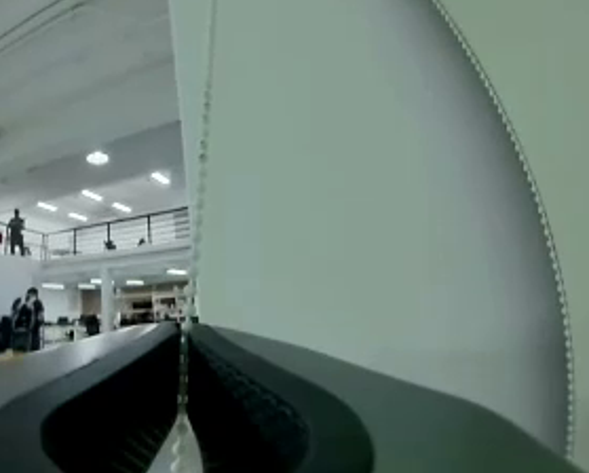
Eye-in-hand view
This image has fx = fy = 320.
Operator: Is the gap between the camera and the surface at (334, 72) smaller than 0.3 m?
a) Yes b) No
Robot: a
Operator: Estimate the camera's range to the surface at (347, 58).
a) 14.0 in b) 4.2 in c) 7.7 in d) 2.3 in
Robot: c
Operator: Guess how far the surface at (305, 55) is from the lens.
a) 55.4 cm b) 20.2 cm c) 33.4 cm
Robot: b
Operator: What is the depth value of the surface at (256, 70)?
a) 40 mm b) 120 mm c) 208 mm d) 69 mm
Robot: c
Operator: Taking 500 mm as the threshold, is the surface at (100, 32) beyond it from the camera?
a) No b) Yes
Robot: b
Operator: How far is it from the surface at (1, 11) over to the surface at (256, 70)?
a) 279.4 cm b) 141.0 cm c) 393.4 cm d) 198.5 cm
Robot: b
